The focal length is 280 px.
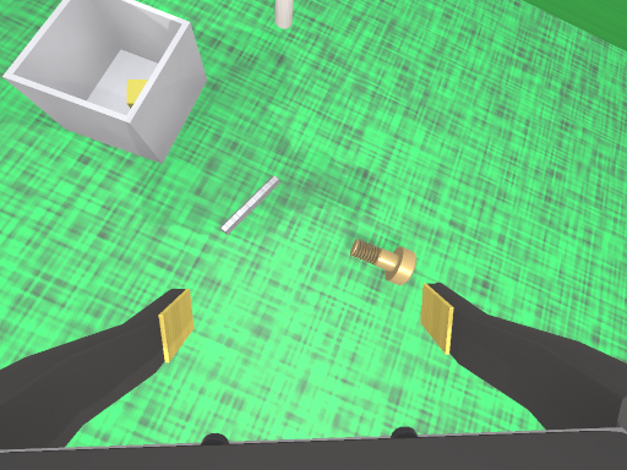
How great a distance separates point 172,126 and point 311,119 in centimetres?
12.4

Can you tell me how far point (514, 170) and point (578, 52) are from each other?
20.6 centimetres

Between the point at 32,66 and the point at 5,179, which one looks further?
the point at 5,179

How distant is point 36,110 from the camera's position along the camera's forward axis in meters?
0.235

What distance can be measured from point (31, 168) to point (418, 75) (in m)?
0.367

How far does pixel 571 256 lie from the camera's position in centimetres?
27.4

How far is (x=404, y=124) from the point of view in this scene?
0.929 ft

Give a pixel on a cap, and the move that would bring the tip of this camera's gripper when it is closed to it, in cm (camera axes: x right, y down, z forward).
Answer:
(284, 14), offset (-2.6, -25.0, 15.0)

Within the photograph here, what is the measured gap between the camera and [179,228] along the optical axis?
22.9 cm

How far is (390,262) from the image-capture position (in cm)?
22.3

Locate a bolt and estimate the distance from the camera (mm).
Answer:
[387, 261], 223 mm

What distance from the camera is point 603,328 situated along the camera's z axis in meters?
0.261

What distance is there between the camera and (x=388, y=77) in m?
0.294

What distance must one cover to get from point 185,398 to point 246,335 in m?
0.059

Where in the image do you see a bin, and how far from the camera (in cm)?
(101, 67), 24.2 cm

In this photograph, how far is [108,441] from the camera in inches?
7.46

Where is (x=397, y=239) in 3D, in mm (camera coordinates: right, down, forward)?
(76, 4, 253)

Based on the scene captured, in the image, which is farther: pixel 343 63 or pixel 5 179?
pixel 343 63

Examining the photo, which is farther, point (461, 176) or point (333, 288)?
point (461, 176)

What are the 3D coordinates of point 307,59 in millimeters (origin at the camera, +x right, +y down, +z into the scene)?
(-6, -179, 285)
